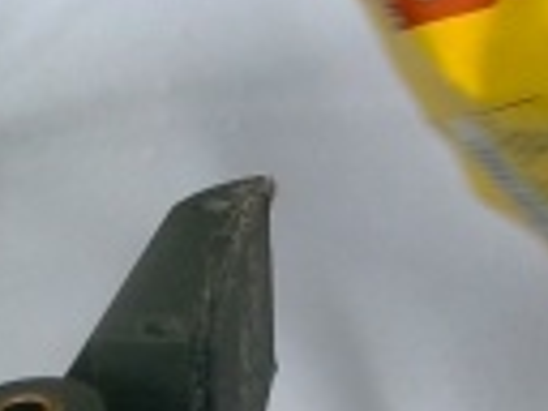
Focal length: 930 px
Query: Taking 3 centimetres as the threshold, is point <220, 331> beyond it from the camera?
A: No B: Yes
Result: B: Yes
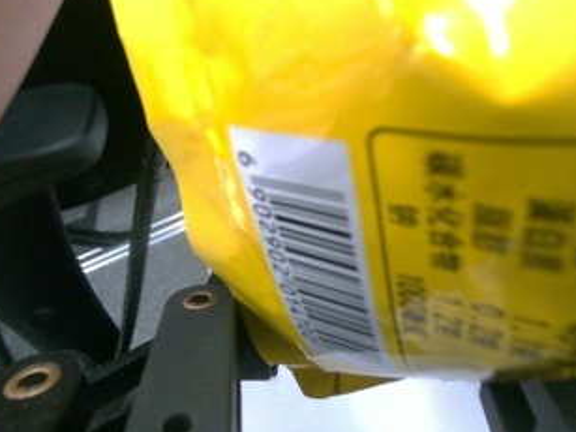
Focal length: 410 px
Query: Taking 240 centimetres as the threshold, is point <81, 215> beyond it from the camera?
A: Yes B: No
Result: B: No
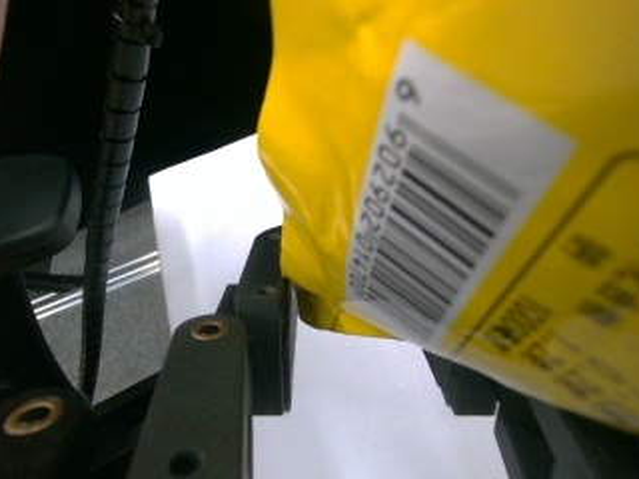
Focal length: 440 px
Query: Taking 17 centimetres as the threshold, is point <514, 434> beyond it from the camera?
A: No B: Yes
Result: A: No
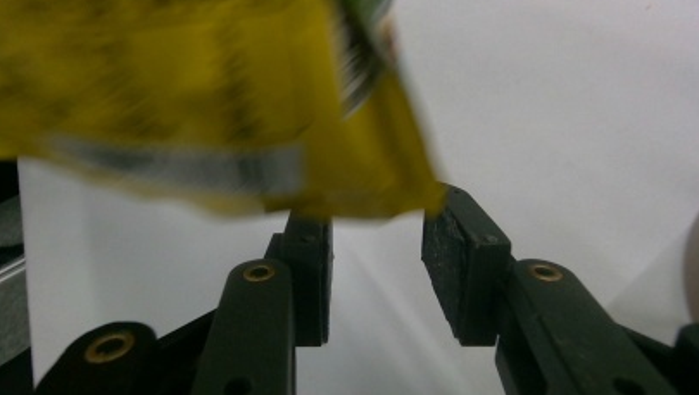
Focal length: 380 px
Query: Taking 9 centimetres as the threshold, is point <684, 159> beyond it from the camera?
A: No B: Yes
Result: B: Yes
